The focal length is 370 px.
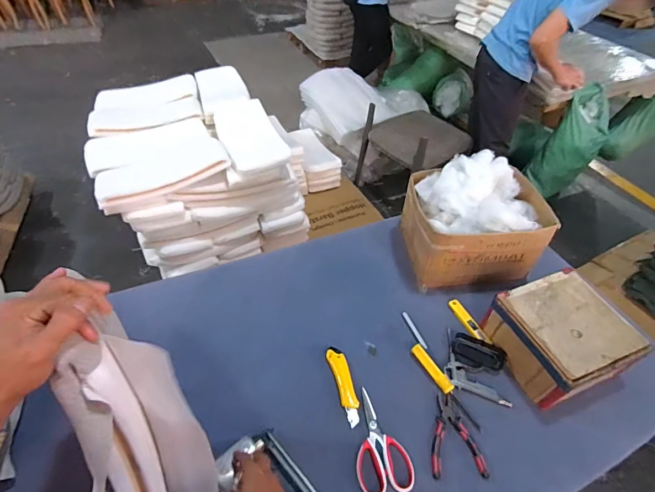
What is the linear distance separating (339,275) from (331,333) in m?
0.167

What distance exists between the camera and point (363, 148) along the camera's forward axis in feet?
7.678

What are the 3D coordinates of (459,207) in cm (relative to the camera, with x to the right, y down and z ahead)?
(31.6, -9.3, 88.5)

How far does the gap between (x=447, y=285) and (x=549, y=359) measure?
297mm

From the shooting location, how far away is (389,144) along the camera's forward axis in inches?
79.89

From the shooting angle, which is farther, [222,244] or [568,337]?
[222,244]

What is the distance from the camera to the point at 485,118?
1946 millimetres

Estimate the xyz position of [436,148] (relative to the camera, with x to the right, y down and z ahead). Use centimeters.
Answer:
(61.5, -55.0, 209.5)

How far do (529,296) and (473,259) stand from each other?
0.145 m

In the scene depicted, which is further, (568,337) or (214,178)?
(214,178)

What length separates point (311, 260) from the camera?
102.8 cm

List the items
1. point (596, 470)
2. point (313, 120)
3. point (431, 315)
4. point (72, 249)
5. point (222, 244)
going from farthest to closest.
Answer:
point (313, 120) → point (72, 249) → point (222, 244) → point (431, 315) → point (596, 470)

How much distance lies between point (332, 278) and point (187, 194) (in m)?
0.692

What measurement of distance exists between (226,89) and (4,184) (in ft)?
5.180

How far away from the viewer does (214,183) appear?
1361mm

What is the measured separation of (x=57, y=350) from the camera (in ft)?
1.114

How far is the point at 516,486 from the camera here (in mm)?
660

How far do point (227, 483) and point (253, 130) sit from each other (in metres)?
1.265

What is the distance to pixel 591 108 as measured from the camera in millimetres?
1929

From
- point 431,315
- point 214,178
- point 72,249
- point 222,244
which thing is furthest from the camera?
point 72,249

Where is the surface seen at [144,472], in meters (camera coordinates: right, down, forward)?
(-0.225, 0.278, 0.455)

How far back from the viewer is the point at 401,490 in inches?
25.62

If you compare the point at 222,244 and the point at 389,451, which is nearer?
the point at 389,451
